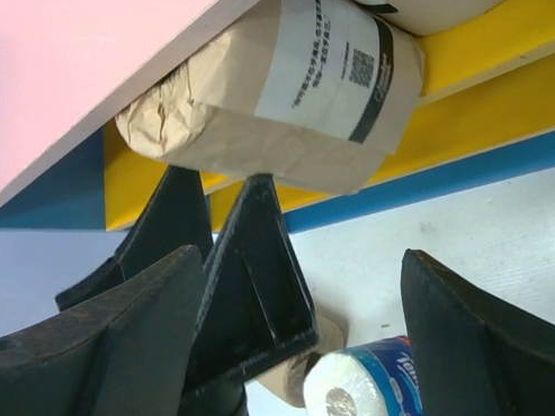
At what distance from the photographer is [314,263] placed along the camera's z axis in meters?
0.677

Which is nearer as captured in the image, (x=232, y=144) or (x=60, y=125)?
(x=232, y=144)

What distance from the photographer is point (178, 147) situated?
198 millimetres

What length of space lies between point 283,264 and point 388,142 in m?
0.078

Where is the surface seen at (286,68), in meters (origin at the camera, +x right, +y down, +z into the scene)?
(0.004, -0.054, 0.186)

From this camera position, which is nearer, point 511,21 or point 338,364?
point 511,21

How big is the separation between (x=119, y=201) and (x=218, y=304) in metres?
0.321

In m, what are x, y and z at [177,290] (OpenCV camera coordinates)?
(-0.024, 0.020, 0.121)

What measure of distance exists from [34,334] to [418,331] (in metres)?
0.085

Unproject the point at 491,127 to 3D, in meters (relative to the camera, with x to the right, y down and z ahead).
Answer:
(0.159, -0.060, 0.350)

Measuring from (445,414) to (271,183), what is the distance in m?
0.148

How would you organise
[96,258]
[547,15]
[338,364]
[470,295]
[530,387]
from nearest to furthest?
[530,387] < [470,295] < [547,15] < [338,364] < [96,258]

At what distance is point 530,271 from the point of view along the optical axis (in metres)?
0.459

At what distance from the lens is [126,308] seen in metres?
0.094

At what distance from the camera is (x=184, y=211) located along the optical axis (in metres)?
0.312

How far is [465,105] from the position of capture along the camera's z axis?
0.366 metres

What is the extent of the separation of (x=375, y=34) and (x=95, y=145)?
0.407 meters

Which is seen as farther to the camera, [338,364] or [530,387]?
[338,364]

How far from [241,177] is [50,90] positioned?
12.7 cm

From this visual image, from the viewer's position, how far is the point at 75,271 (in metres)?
0.825

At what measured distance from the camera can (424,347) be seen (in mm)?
115

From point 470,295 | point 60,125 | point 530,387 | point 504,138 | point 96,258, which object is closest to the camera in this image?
point 530,387

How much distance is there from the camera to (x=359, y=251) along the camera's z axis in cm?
62.0
